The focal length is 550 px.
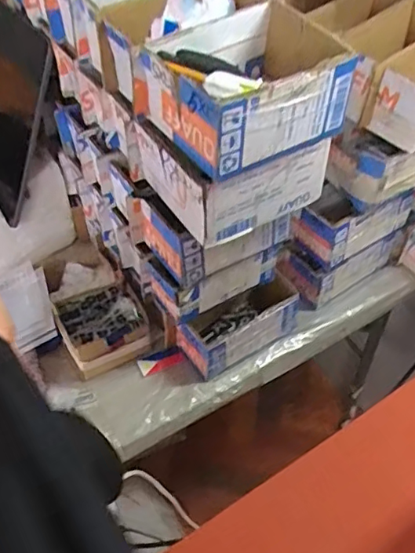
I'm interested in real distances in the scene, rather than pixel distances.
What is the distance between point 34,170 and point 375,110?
0.470 metres

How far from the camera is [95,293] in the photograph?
804 mm

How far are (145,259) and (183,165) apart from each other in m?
0.169

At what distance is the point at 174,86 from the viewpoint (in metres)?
0.507

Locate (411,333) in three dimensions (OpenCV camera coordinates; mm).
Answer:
(444, 125, 1181)

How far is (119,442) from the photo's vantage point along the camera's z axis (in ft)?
2.253

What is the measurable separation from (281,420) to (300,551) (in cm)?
107.9

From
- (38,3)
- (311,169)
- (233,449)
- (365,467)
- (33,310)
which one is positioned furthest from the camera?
(233,449)

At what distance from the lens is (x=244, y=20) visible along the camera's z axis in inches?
22.62

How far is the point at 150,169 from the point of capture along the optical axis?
63.2 centimetres

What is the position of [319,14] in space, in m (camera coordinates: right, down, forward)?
(0.143, -0.327, 0.752)

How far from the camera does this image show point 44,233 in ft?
2.829

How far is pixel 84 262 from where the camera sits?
84.9 cm

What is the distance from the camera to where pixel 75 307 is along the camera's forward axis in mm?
792

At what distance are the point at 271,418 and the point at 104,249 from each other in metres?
0.877

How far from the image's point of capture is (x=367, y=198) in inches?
27.97

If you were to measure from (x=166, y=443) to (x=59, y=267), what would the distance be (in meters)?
0.827

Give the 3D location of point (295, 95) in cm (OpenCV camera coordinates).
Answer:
(7.5, -15.1, 49.2)

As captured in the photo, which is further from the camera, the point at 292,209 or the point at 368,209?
the point at 368,209

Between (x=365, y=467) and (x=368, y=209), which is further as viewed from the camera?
(x=368, y=209)

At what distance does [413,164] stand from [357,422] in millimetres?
341

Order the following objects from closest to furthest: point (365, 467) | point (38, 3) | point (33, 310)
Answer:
point (365, 467) → point (38, 3) → point (33, 310)
